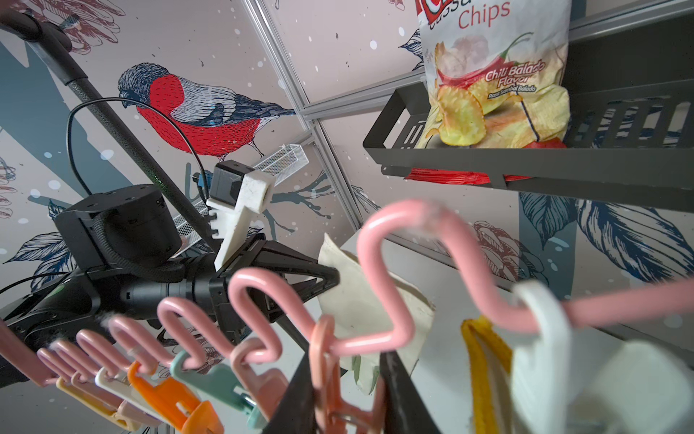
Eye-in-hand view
please estimate depth for the salmon-pink peg located at (326, 361)
Roughly is fine.
About 8 centimeters
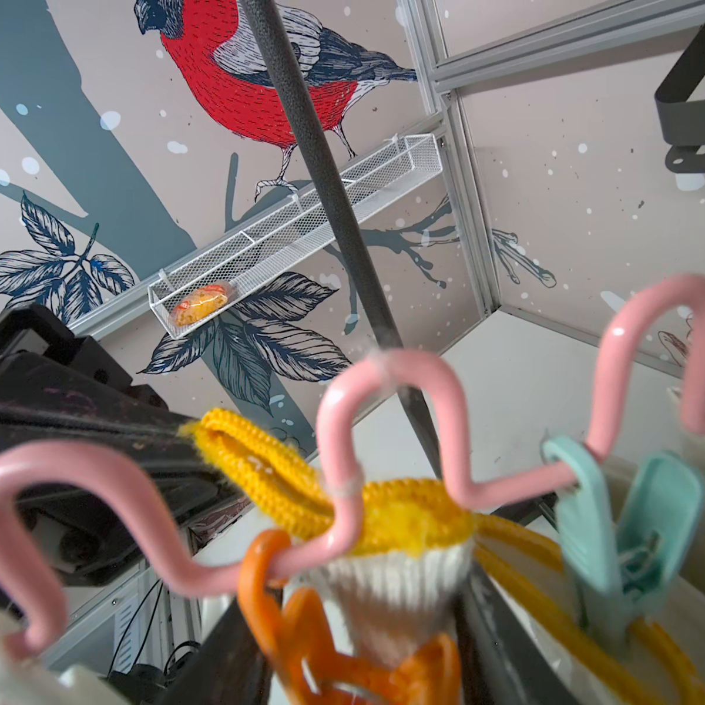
please estimate depth for the orange peg located at (309, 641)
Roughly is fine.
About 7 centimeters
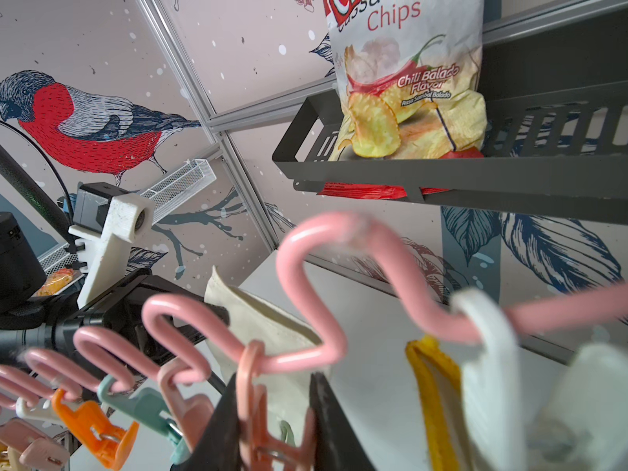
please estimate depth for the pink peg located at (260, 424)
Roughly is fine.
About 8 centimeters
